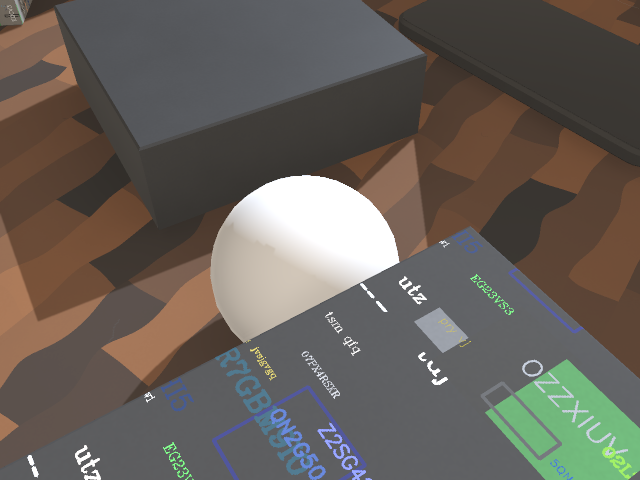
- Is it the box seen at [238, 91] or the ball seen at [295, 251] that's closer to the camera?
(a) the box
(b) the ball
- (b) the ball
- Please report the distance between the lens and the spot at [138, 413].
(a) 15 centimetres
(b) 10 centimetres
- (b) 10 centimetres
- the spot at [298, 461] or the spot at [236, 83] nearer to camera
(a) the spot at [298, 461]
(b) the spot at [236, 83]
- (a) the spot at [298, 461]
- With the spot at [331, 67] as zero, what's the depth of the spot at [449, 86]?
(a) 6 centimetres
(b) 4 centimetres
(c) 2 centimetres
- (a) 6 centimetres
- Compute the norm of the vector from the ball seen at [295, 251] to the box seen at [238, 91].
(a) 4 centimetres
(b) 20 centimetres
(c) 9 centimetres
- (c) 9 centimetres
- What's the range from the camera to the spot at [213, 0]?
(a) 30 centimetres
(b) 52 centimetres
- (a) 30 centimetres
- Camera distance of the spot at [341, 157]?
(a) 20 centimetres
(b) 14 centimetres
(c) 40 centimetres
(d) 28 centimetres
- (d) 28 centimetres
